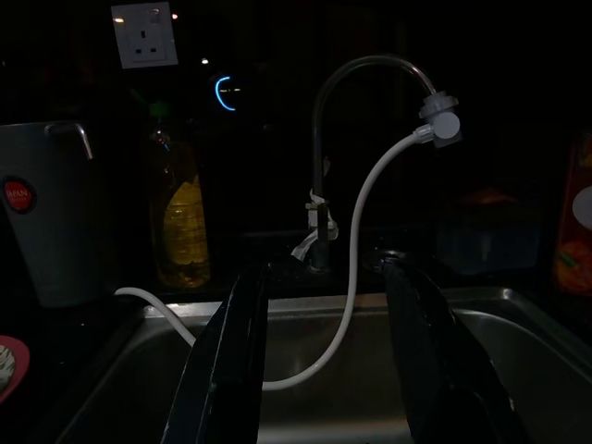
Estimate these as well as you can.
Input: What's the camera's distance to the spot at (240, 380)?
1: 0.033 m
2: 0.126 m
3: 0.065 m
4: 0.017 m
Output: 3: 0.065 m
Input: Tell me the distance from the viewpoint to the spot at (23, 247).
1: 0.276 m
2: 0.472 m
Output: 2: 0.472 m
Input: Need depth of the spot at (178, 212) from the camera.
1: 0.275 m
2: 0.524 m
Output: 2: 0.524 m
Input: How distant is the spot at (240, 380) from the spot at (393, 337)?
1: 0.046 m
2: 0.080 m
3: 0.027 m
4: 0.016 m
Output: 1: 0.046 m
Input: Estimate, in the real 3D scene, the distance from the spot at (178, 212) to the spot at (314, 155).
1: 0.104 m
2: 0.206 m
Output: 2: 0.206 m
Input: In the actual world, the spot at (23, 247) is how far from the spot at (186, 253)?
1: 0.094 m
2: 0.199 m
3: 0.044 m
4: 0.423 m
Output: 2: 0.199 m
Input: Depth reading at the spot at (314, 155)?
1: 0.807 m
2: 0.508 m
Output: 2: 0.508 m
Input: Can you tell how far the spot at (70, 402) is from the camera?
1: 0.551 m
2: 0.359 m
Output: 2: 0.359 m
